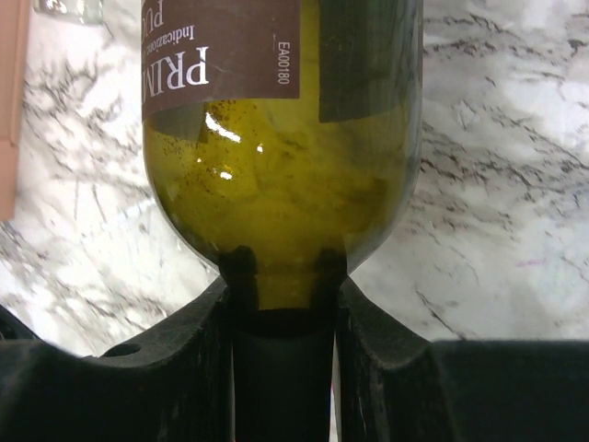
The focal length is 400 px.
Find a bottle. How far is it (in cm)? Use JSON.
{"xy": [281, 80], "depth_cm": 7.6}
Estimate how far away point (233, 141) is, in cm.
8.1
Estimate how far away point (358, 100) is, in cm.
8.2
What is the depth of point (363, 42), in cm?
8.0
